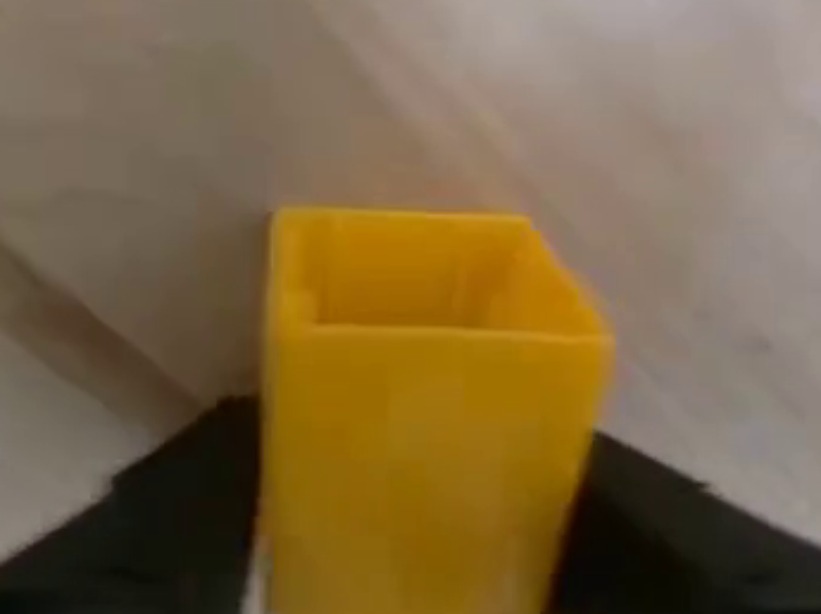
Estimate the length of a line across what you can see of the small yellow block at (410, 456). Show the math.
True span ~ 3.1 cm
Edges: (260, 451), (586, 462)
Span in the image = sqrt((586 - 260)**2 + (462 - 451)**2) = 326 px
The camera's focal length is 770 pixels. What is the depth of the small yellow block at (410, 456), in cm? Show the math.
Depth = focal length * true span / span in the image = 770 * 3.1 / 326 = 7.3 cm
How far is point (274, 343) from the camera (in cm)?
7.1
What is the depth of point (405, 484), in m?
0.074
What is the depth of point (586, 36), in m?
0.088
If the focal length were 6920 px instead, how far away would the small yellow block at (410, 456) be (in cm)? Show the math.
Depth = focal length * true span / span in the image = 6920 * 3.1 / 326 = 65.8 cm
